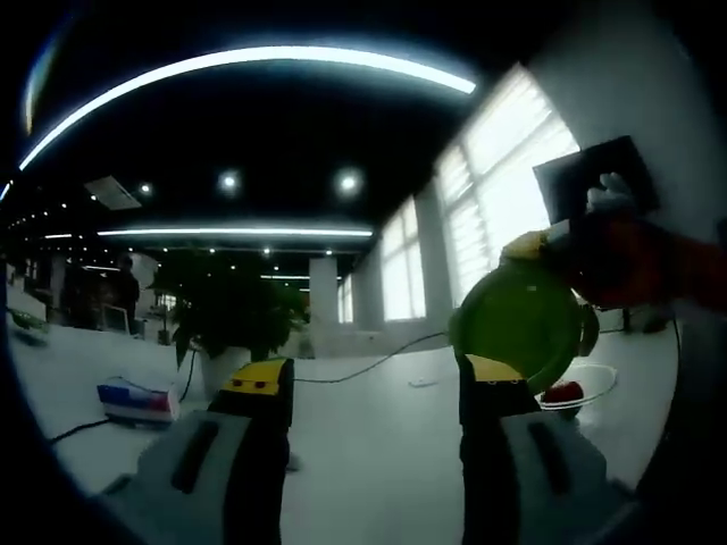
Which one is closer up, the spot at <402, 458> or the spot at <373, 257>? the spot at <402, 458>
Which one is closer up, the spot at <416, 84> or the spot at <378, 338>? the spot at <416, 84>
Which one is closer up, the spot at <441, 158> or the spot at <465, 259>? the spot at <465, 259>
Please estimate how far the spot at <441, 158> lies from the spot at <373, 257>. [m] 3.02 m
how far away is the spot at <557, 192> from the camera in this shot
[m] 0.80 m
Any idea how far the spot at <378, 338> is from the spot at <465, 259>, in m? 1.67 m
